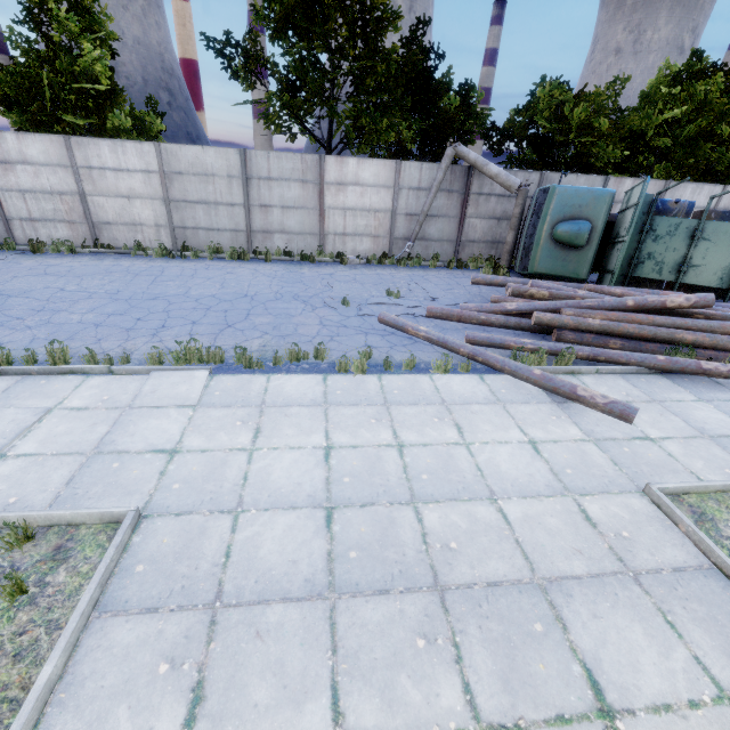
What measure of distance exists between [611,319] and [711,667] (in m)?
7.17

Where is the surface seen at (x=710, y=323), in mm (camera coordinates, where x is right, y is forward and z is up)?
(7636, 8078, 921)

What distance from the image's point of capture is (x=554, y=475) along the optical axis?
484cm

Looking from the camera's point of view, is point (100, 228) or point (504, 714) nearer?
point (504, 714)

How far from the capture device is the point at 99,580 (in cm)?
316

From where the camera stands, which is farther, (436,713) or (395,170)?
(395,170)

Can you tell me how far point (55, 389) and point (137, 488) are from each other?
301 centimetres

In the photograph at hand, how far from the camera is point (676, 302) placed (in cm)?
829

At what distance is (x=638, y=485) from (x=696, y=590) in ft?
4.59

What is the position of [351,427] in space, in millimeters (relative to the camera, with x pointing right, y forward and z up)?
(-196, 5461, -930)

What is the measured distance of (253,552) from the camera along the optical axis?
362cm

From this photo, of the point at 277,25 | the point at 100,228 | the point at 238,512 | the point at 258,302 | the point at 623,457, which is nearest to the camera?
the point at 238,512

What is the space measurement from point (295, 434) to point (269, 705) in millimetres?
3017

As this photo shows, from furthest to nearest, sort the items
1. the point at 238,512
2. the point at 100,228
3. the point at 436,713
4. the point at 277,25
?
the point at 100,228
the point at 277,25
the point at 238,512
the point at 436,713

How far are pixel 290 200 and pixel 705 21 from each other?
117 meters

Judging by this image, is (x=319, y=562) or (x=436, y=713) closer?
(x=436, y=713)

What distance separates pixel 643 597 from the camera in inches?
137

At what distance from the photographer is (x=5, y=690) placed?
102 inches

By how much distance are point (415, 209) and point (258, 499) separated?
1368 cm

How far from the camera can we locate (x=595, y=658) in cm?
300

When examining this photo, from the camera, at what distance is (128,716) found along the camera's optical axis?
2.51 m

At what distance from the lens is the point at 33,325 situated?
7.83m

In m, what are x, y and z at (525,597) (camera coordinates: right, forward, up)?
(1.49, 3.40, -2.16)
